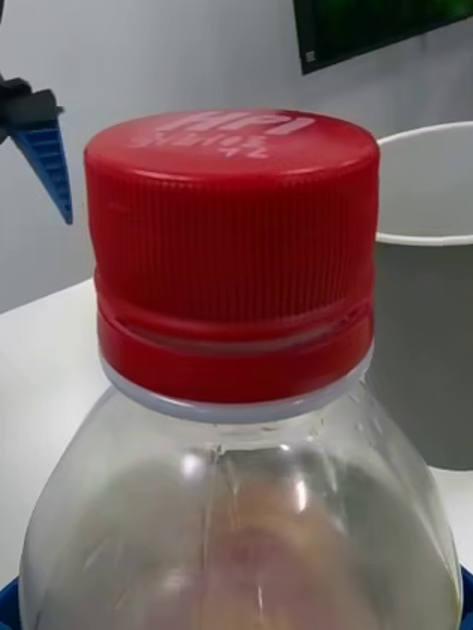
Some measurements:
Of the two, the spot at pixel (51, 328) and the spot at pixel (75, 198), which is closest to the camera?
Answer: The spot at pixel (51, 328) is the nearer one.
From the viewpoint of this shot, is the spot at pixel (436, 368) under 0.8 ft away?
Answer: nope
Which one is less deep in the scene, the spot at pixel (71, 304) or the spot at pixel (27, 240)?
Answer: I'd say the spot at pixel (71, 304).
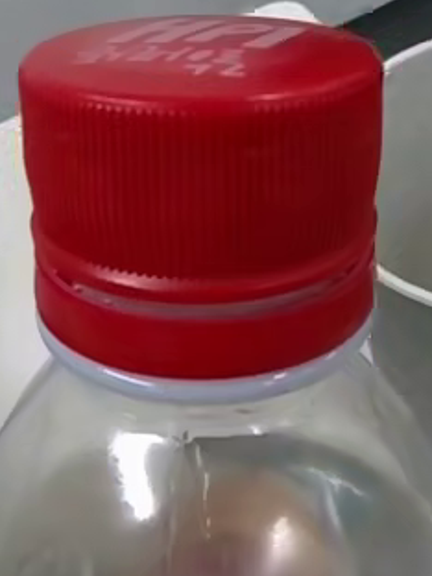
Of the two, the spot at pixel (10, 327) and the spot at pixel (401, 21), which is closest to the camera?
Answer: The spot at pixel (10, 327) is the nearer one.
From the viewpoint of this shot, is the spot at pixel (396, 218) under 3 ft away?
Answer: yep
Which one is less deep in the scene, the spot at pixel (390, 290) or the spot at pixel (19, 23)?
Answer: I'd say the spot at pixel (390, 290).
